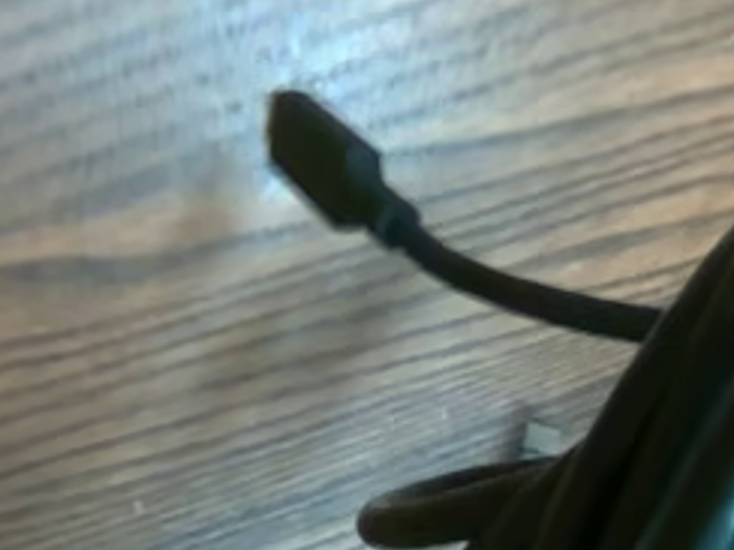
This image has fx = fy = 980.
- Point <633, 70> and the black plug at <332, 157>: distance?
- Close to 7.8 cm.
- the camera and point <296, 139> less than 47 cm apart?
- Yes.
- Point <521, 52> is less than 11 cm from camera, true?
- No.
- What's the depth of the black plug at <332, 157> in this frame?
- The black plug at <332, 157> sits about 22.9 cm away.
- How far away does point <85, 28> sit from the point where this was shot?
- Approximately 21.8 cm.
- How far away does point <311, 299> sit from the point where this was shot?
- About 22.9 cm.
